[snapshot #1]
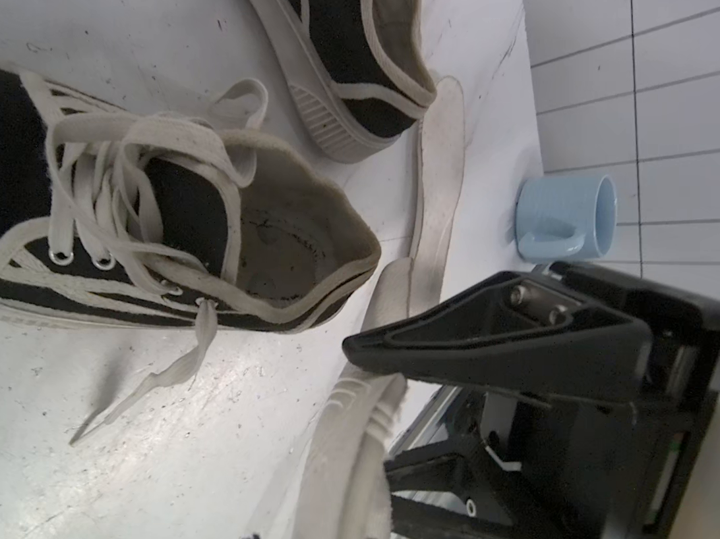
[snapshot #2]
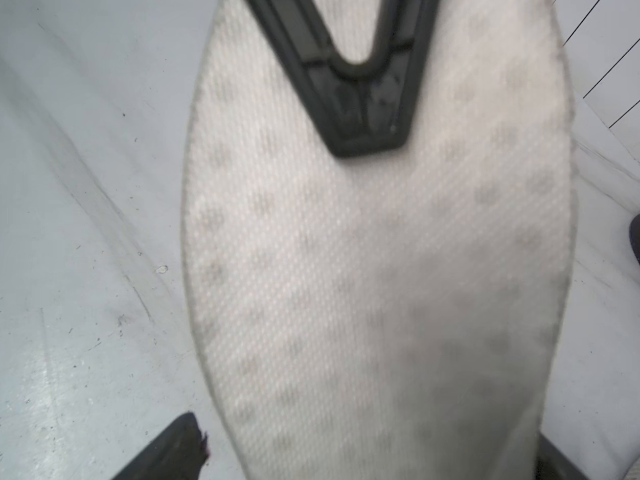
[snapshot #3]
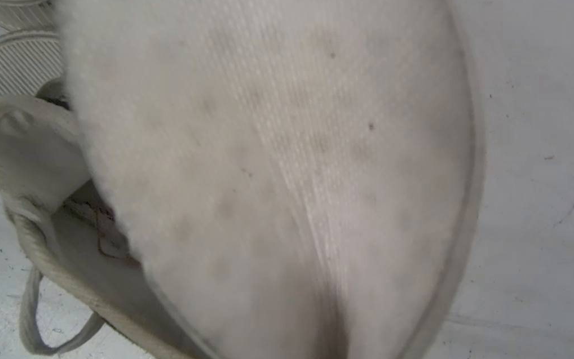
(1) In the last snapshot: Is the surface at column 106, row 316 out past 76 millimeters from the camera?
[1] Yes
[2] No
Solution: 1
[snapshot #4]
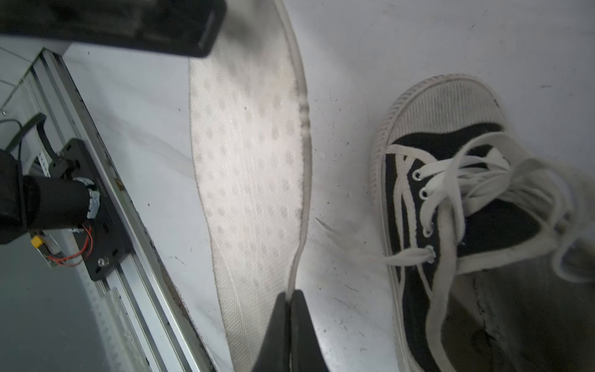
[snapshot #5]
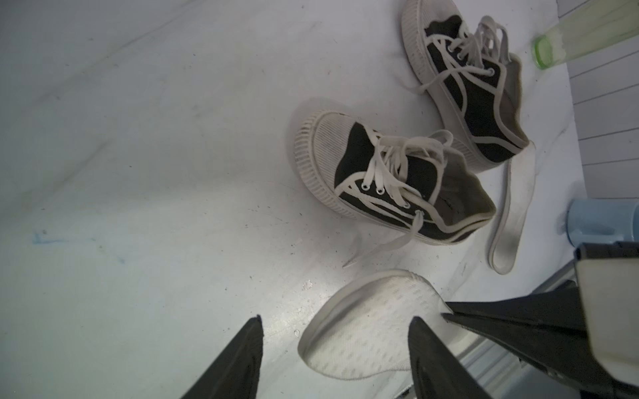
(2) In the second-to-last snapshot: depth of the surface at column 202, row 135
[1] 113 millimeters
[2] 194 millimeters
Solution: 1
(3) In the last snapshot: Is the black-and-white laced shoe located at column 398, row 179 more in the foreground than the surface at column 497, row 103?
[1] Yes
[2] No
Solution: 1
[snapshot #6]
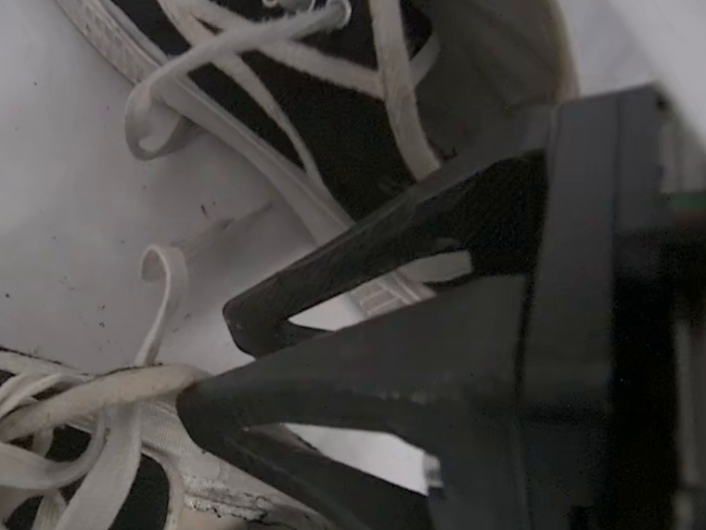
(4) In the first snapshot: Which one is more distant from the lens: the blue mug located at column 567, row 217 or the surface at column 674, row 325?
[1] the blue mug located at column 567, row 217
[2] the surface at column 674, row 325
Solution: 1
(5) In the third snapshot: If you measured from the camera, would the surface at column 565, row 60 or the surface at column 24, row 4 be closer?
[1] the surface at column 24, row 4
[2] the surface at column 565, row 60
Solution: 1
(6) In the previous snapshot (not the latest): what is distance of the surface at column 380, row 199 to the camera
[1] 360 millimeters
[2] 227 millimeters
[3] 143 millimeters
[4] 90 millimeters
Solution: 2
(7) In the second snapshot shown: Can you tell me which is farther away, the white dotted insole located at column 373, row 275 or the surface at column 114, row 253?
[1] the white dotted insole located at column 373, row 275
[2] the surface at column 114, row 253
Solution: 2
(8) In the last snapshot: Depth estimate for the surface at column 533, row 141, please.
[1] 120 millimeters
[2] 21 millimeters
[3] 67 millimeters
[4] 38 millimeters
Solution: 1
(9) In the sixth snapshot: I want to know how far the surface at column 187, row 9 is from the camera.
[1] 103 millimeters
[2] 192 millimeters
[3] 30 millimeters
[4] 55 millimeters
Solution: 2
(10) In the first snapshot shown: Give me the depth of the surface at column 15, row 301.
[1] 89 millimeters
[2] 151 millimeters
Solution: 2
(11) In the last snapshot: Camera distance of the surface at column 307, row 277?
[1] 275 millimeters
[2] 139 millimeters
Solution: 2
